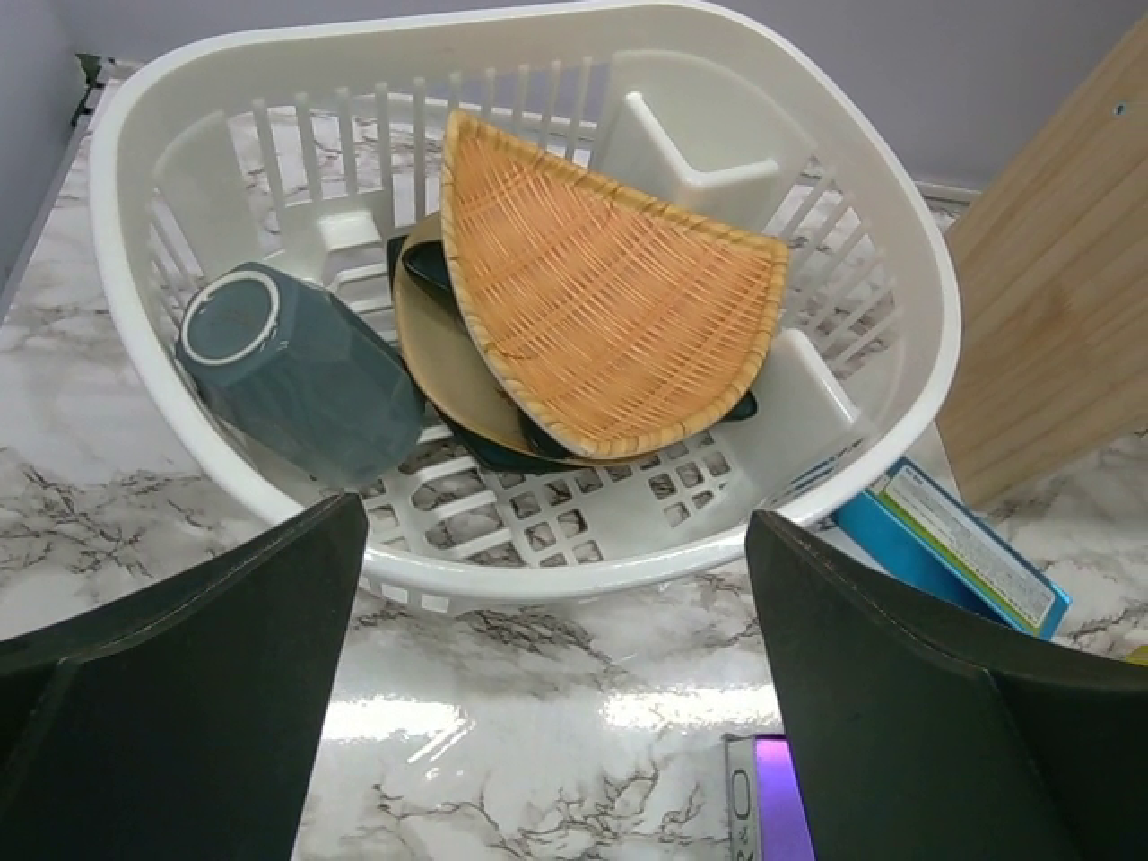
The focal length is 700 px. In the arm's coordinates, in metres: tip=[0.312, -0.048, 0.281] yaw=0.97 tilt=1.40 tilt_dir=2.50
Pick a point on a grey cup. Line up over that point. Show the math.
Grey cup: at (287, 368)
Where the gripper would land: (460, 716)
Gap right in the image: about -0.092 m
Gap up in the image: about 0.116 m
Image right, in the arm's axes = (cos(yaw), sin(yaw)) = (cos(0.97), sin(0.97)) = (0.565, 0.825)
Image up, in the arm's axes = (-sin(yaw), cos(yaw)) = (-0.825, 0.565)
Move = gap right * image right + gap up * image up = -0.092 * (0.565, 0.825) + 0.116 * (-0.825, 0.565) = (-0.148, -0.010) m
New position = tip + move = (0.312, -0.048) + (-0.148, -0.010) = (0.164, -0.058) m
Distance to move = sqrt((-0.148)^2 + (-0.010)^2) = 0.148 m
Lined up to begin with (within 0.02 m)? 0.148 >= 0.02, so no
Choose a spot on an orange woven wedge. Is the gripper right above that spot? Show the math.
Orange woven wedge: at (610, 286)
Where the gripper would land: (460, 716)
Gap right in the image: about 0.068 m
Gap up in the image: about 0.243 m
Image right, in the arm's axes = (cos(yaw), sin(yaw)) = (cos(0.97), sin(0.97)) = (0.565, 0.825)
Image up, in the arm's axes = (-sin(yaw), cos(yaw)) = (-0.825, 0.565)
Move = gap right * image right + gap up * image up = 0.068 * (0.565, 0.825) + 0.243 * (-0.825, 0.565) = (-0.162, 0.193) m
New position = tip + move = (0.312, -0.048) + (-0.162, 0.193) = (0.150, 0.145) m
Distance to move = sqrt((-0.162)^2 + 0.193^2) = 0.252 m
Lined up (within 0.02 m)? 0.252 >= 0.02, so no
